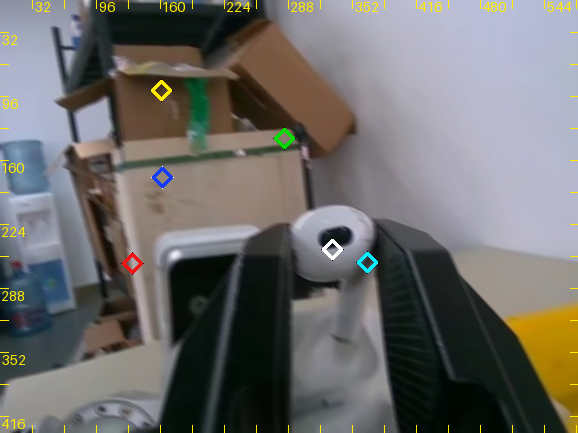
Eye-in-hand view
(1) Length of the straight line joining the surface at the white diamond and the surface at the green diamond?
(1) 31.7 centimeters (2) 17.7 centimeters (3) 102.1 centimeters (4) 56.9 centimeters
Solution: 3
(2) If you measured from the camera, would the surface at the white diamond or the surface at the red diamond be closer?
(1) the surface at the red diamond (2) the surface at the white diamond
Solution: 2
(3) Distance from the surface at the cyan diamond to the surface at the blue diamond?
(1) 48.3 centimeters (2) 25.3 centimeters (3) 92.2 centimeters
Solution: 3
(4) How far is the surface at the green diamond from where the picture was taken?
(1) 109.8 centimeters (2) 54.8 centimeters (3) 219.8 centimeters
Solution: 1
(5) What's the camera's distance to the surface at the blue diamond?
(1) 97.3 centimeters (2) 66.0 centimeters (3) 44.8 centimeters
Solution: 1
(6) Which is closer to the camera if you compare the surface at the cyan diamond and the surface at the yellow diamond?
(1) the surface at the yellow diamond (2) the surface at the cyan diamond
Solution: 2
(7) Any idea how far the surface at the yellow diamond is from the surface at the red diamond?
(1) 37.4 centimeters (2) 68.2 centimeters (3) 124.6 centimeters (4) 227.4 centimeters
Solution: 1
